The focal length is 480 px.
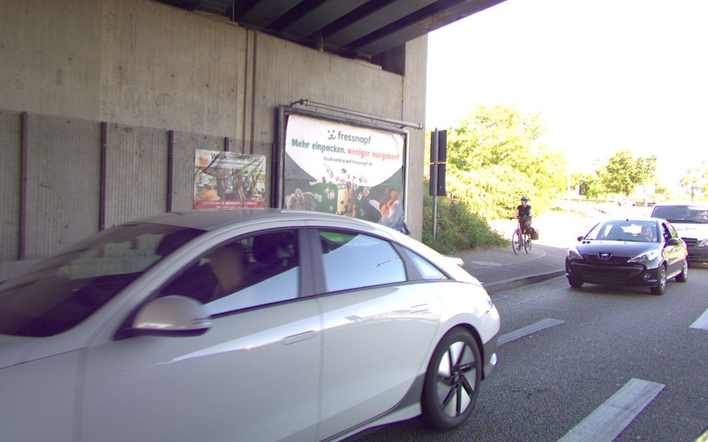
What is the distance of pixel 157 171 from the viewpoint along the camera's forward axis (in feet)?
25.4

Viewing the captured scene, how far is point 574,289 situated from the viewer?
9612 millimetres

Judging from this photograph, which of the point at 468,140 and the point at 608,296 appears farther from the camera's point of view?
the point at 468,140

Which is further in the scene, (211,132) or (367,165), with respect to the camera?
(367,165)

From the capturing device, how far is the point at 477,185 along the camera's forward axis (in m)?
50.2

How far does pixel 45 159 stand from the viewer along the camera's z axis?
663 cm

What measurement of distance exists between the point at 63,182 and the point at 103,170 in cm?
58

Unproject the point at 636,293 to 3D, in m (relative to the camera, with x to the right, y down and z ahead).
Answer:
(5.15, 1.26, 9.15)

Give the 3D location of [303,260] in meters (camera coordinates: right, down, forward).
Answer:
(-0.47, 0.34, 4.33)

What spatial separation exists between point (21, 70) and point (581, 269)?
32.9ft

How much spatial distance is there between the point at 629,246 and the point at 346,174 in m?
5.65

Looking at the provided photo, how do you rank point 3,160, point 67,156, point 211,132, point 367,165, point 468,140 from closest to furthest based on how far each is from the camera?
point 3,160 → point 67,156 → point 211,132 → point 367,165 → point 468,140

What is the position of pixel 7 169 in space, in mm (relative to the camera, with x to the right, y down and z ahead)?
(-4775, -677, 6309)

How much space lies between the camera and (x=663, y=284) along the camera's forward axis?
30.4 ft

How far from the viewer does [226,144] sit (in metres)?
8.56

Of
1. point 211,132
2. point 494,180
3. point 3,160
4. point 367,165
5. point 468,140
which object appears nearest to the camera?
point 3,160

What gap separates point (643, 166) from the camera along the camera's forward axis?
171ft

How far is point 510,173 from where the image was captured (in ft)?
165

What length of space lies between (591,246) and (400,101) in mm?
5262

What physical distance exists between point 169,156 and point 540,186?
5023 centimetres

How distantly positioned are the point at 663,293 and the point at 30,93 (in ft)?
36.4

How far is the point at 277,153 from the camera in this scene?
30.6 ft

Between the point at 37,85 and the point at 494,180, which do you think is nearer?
the point at 37,85
